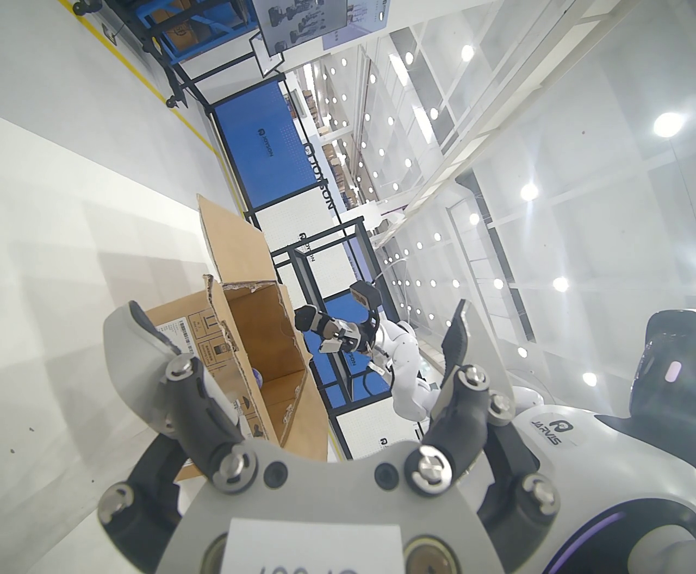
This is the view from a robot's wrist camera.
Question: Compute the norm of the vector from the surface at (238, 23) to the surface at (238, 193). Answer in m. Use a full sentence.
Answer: The vector from the surface at (238, 23) to the surface at (238, 193) has a length of 1.76 m.

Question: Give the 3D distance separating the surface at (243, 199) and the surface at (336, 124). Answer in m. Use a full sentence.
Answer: distance from the surface at (243, 199) to the surface at (336, 124) is roughly 3.21 m

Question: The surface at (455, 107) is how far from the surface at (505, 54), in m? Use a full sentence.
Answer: The estimated distance from the surface at (455, 107) to the surface at (505, 54) is 1.01 m.

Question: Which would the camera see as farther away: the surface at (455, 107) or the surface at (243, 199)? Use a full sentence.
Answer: For the surface at (455, 107) versus the surface at (243, 199), the deeper object is the surface at (455, 107).

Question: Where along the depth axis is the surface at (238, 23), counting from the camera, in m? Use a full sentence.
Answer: Relative to the camera, the surface at (238, 23) sits at a depth of 2.46 m.

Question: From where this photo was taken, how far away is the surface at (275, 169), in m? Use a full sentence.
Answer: The depth of the surface at (275, 169) is 3.37 m.

